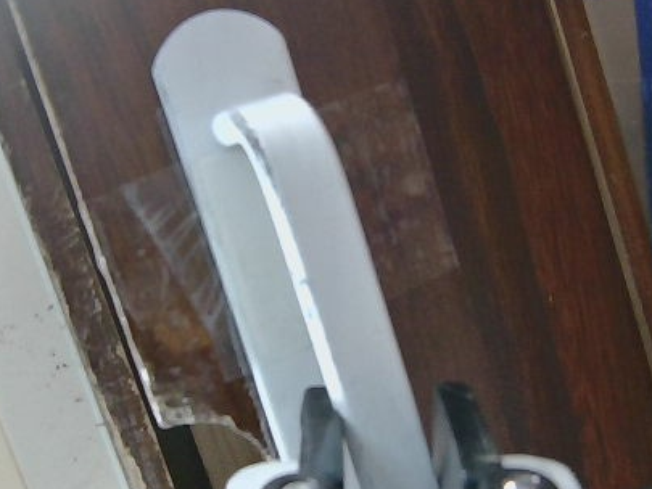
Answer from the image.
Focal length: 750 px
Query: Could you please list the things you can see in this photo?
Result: A silvery-white pull handle on a dark brown wooden door, some clear tape, a pale frame or wall at the left, and the gripper's dark fingers are in view.
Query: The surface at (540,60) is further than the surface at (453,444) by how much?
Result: 14.4 cm
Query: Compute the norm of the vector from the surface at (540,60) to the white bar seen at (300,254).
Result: 17.6 cm
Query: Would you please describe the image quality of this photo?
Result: The picture is somewhat soft and grainy, with bright highlights on the shiny metal.
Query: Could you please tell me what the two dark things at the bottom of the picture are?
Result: They appear to be the fingers of the gripper holding the camera.
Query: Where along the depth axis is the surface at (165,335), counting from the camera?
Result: 16.5 cm
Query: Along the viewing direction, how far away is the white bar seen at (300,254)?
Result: 13.5 cm
